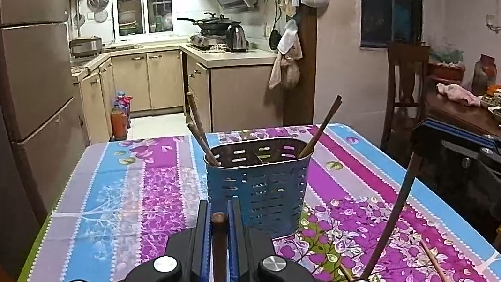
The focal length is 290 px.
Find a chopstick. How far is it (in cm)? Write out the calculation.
Position in the image: (308, 149)
Opposite edges: (303, 157), (341, 98)
Apparent size = √((341 - 303)² + (157 - 98)²) = 70 px
Physical size ≈ 9.8 cm
Distance = focal length × physical size / apparent size = 290 × 9.8 / 70 = 40.6 cm
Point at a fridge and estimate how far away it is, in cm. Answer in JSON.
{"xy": [19, 64], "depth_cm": 73.1}
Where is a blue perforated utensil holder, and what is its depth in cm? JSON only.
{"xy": [264, 172], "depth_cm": 37.2}
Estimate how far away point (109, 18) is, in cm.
316.8
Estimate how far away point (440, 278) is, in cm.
29.0
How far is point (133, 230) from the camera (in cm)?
45.2
